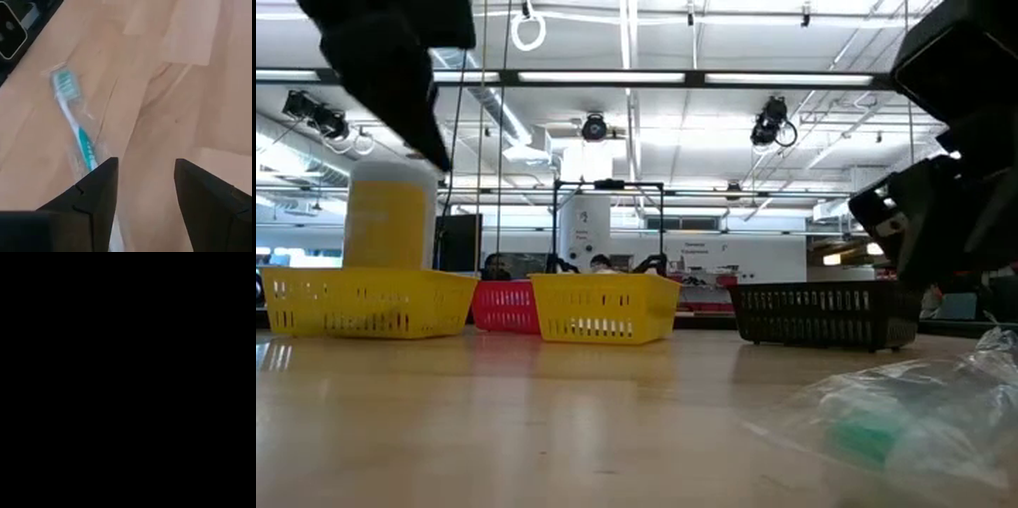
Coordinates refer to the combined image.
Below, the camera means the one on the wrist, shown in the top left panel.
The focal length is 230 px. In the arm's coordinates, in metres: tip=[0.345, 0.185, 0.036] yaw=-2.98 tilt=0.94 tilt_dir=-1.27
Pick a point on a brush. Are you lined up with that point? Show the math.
Brush: at (77, 126)
Spot straight below the gripper: (158, 194)
Offset right in the image ≈ -0.062 m
Offset up in the image ≈ 0.058 m
Image right, in the arm's axes = (cos(yaw), sin(yaw)) = (cos(-2.98), sin(-2.98)) = (-0.987, -0.161)
Image up, in the arm's axes = (-sin(yaw), cos(yaw)) = (0.161, -0.987)
Move = offset right × image right + offset up × image up = -0.062 × (-0.987, -0.161) + 0.058 × (0.161, -0.987) = (0.071, -0.047) m
New position = tip + move = (0.345, 0.185) + (0.071, -0.047) = (0.416, 0.138) m
Distance to move = √(0.071² + (-0.047)²) = 0.085 m
Lined up (within 0.02 m)? 0.085 ≥ 0.02, so no
